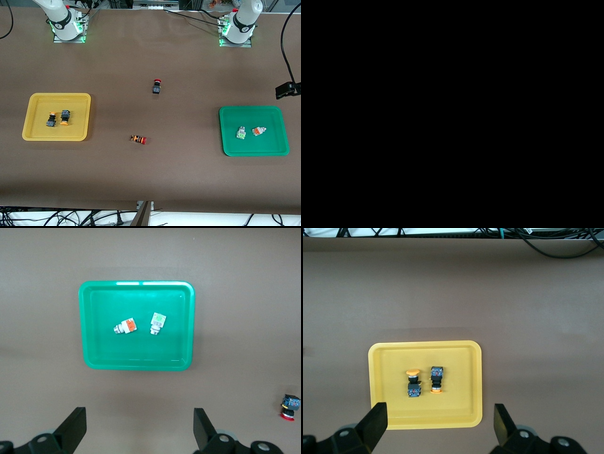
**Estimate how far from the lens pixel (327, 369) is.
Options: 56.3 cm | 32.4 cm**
56.3 cm

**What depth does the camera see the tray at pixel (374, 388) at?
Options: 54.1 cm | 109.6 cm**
54.1 cm

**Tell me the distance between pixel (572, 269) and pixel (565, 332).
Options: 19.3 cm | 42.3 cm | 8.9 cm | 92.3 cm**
19.3 cm

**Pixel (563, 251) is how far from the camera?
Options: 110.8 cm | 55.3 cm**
55.3 cm

